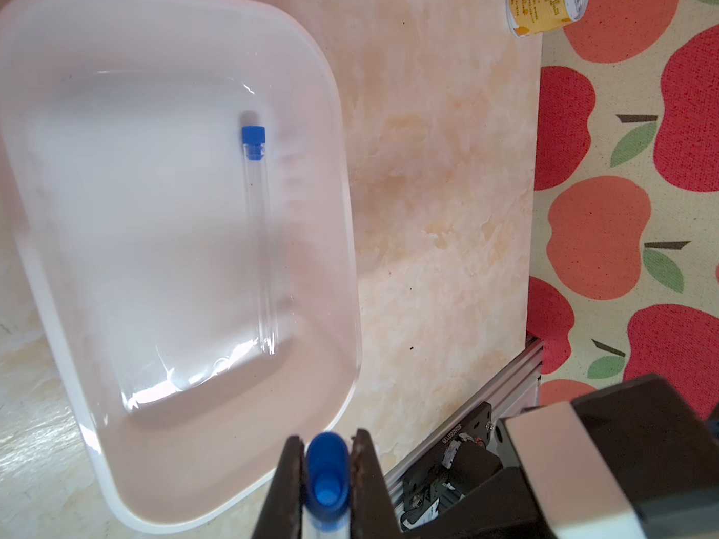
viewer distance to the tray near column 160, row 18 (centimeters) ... 13.9
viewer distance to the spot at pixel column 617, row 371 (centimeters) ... 63.9
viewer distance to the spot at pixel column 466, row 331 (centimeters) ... 49.6
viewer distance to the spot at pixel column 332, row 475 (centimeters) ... 8.3
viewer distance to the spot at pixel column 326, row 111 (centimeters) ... 20.2
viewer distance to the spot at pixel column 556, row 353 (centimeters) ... 70.1
